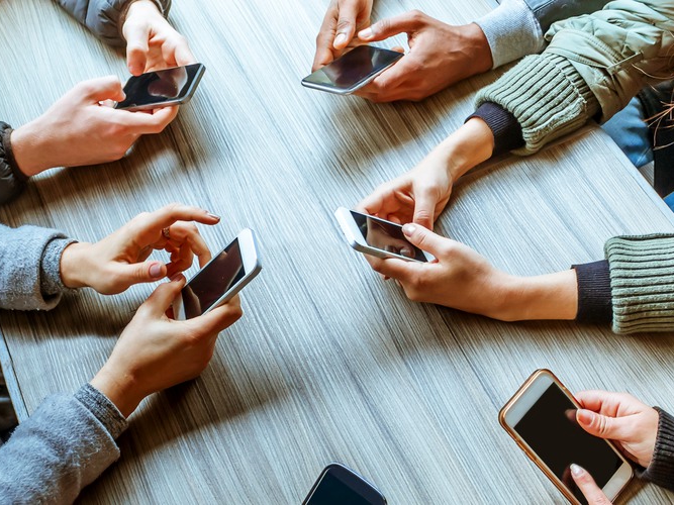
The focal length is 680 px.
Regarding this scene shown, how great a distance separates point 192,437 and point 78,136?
1.52ft

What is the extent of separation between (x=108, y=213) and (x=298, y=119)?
0.31m

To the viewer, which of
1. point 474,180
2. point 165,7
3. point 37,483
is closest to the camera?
point 37,483

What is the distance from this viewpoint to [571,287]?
81 cm

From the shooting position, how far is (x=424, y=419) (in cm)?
77

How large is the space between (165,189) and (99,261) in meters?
0.16

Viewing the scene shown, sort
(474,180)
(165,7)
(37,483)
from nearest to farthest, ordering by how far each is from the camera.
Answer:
(37,483) → (474,180) → (165,7)

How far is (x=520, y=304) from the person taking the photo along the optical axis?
0.81m

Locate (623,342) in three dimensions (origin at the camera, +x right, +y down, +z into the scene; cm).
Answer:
(34, 11, 81)

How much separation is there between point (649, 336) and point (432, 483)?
31cm

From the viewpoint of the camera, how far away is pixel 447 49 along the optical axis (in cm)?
101

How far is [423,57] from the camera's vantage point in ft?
3.21

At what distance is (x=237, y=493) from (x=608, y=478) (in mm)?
400

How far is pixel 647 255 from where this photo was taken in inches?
32.1

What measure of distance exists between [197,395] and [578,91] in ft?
2.14

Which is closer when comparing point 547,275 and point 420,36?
point 547,275

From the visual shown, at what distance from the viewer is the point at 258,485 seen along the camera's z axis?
748 mm

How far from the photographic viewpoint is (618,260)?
0.81 metres

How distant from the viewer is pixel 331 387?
2.63 ft

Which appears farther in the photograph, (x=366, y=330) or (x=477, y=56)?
(x=477, y=56)

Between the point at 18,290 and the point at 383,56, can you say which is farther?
the point at 383,56

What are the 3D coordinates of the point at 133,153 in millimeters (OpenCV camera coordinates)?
(-304, -149, 1016)

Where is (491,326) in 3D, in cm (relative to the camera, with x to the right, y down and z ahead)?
(19, 9, 83)
